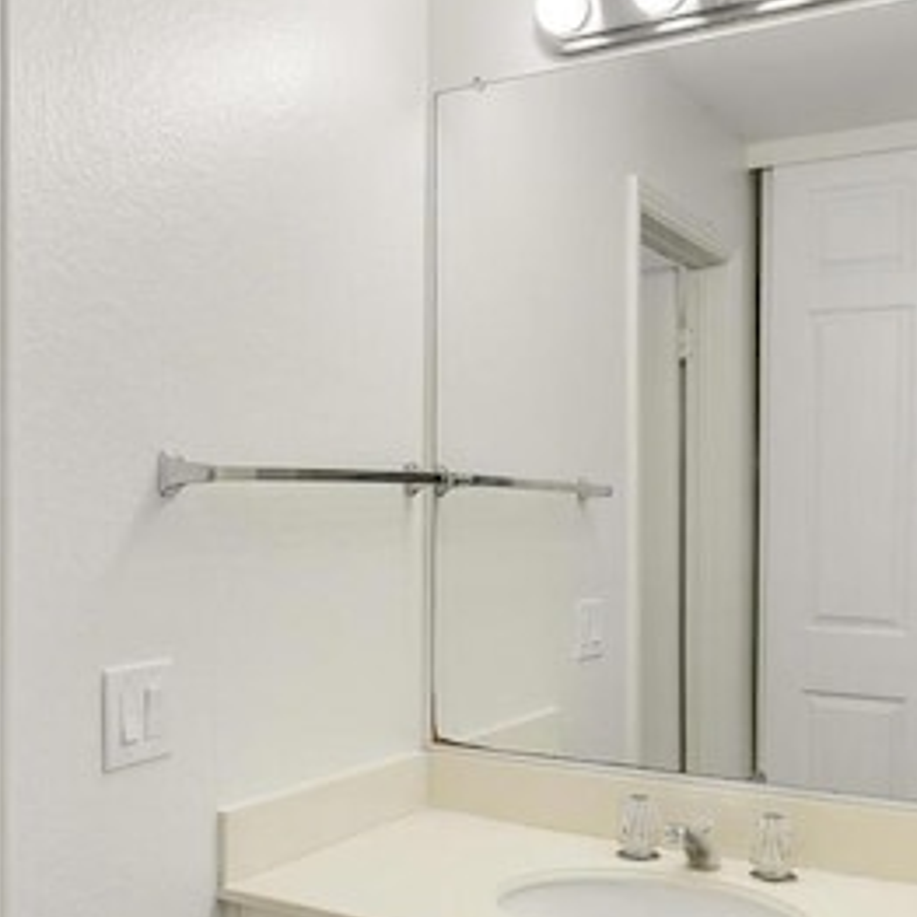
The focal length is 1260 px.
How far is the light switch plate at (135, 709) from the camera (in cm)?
155.3
